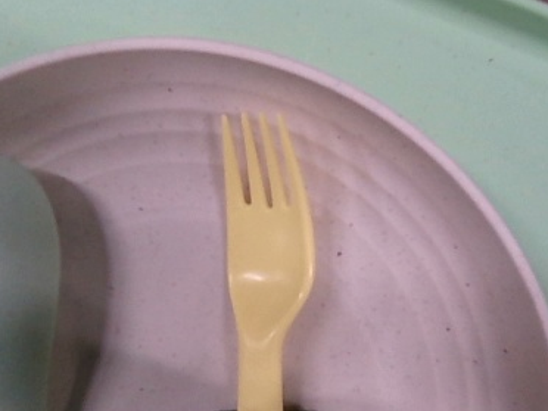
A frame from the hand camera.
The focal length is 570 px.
### What's the camera depth reading for pixel (x=343, y=382)? (Unit: cm) No need to be exact. Spell it out.
Sixteen centimetres.

### Between pixel (x=165, y=257) and pixel (x=109, y=343), how far is it? (Unit: cm) No need to be exact. Spell it out.
Three centimetres.

### What is the distance between the camera and pixel (x=140, y=184)? (Unit: cm) No need to be exact. Spell it out.
Sixteen centimetres.

### What is the distance between the camera and pixel (x=438, y=360)? (Unit: cm) No need to be exact. Spell it out.
Sixteen centimetres.

### depth of pixel (x=109, y=343)
(Unit: cm) No need to be exact. Spell it out.
Sixteen centimetres.

### How much distance separates the camera from pixel (x=145, y=8)? (Unit: cm) No need to be exact. Spell it out.
Sixteen centimetres.

### How far is pixel (x=165, y=257) from me, looking through this camera? (Unit: cm) No need to be exact. Spell it out.
Sixteen centimetres.

